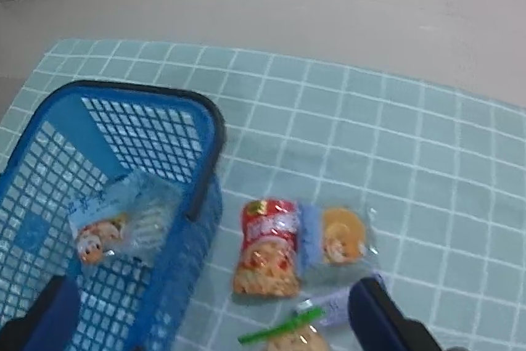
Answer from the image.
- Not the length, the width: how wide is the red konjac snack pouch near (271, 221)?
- 0.050 metres
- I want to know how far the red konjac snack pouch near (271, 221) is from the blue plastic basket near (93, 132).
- 0.188 metres
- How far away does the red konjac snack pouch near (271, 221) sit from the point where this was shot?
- 0.336 metres
